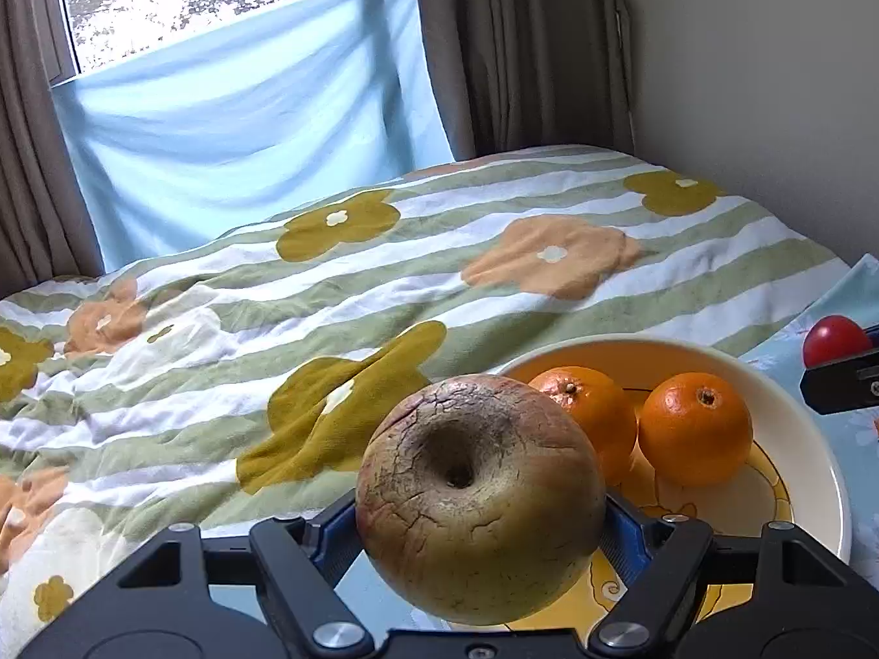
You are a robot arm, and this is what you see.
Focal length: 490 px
- What would you say the width of the apple is? No need to be exact.
- 6 centimeters
- Tell me the distance from the camera to the bowl. No need to be exact.
- 20 centimeters
- what is distance of the apple to the camera
No need to be exact.
- 11 centimeters
